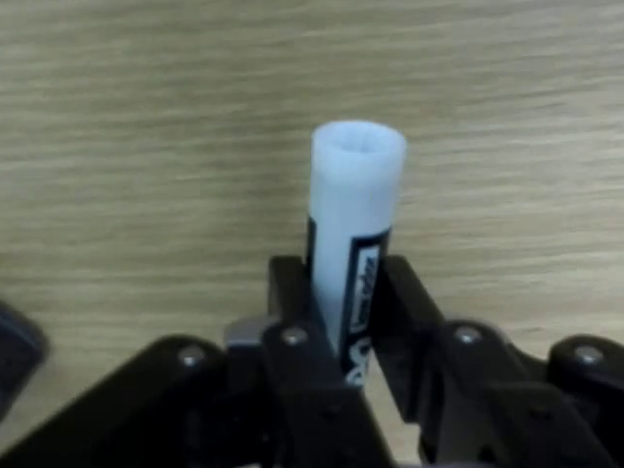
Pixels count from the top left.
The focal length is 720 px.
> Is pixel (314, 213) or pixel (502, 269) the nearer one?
pixel (314, 213)
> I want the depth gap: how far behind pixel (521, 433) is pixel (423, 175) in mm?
roughly 97 millimetres
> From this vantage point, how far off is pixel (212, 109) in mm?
roughly 185 millimetres
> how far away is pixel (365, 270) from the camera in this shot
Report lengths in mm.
roughly 153 millimetres
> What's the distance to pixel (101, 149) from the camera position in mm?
roughly 188 millimetres
